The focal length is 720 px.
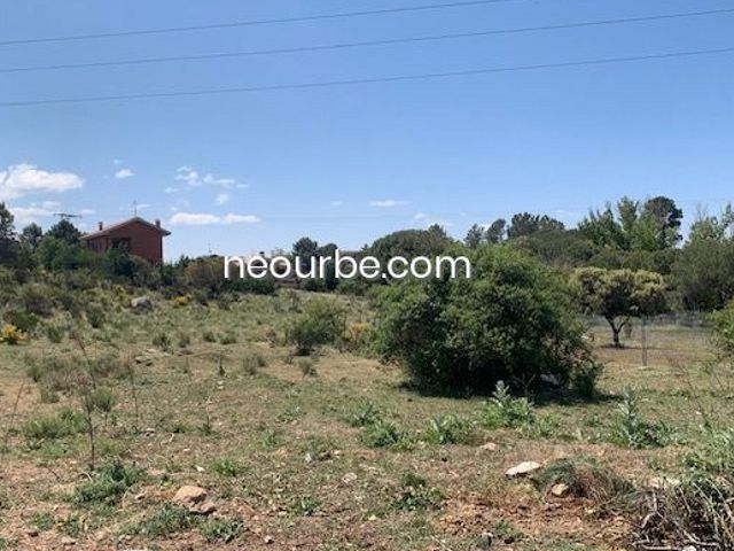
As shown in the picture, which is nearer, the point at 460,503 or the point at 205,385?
the point at 460,503

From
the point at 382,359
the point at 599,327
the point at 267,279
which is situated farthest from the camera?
the point at 267,279

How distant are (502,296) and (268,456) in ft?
25.1

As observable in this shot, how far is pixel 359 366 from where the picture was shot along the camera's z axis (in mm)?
17935

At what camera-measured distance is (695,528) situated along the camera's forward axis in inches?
175

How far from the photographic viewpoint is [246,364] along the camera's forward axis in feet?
51.0

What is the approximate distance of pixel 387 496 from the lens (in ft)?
18.3

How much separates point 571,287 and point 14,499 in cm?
1320

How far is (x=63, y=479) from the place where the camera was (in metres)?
6.54

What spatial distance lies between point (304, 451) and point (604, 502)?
10.6 feet

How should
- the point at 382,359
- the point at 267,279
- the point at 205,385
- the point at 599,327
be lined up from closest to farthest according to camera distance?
1. the point at 205,385
2. the point at 382,359
3. the point at 599,327
4. the point at 267,279

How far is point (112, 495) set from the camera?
587 centimetres

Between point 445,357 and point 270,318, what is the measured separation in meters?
17.3

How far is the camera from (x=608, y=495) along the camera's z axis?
5.15 metres

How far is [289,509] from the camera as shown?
541 centimetres

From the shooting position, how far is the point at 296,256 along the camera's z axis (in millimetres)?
52338

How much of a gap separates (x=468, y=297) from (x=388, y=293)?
190cm

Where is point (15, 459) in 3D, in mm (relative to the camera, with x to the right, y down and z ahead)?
(-3613, 1893, 7304)

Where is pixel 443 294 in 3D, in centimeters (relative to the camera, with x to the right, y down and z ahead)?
(153, 38, 1457)

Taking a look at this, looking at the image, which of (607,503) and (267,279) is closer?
(607,503)

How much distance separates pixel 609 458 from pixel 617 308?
26689mm

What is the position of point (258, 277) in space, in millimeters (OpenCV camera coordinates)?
(-6661, 111, 44126)

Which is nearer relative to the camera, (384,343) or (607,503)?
(607,503)
